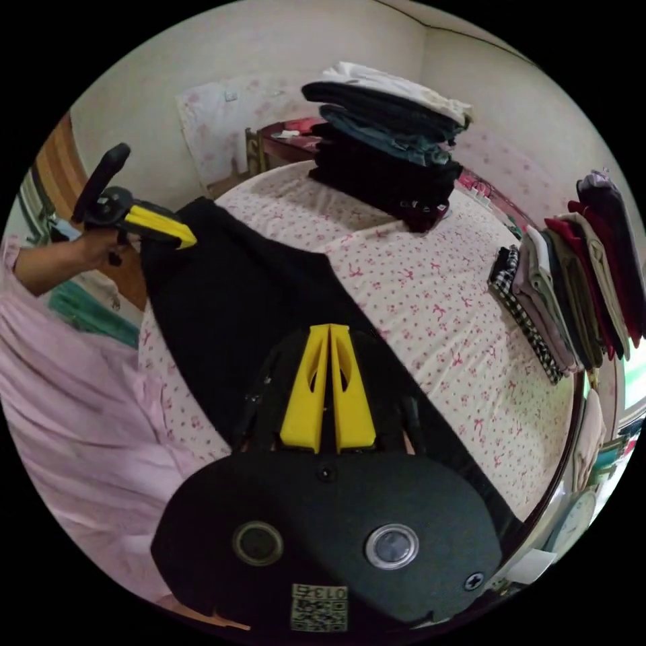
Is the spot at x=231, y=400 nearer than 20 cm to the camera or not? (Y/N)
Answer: N
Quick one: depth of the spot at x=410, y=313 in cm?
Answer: 39.4
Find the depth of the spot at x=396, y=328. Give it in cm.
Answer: 37.7
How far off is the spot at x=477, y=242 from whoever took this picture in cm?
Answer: 55.5
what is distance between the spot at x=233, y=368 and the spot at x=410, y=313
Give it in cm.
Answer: 37.6
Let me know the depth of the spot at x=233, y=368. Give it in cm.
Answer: 30.4
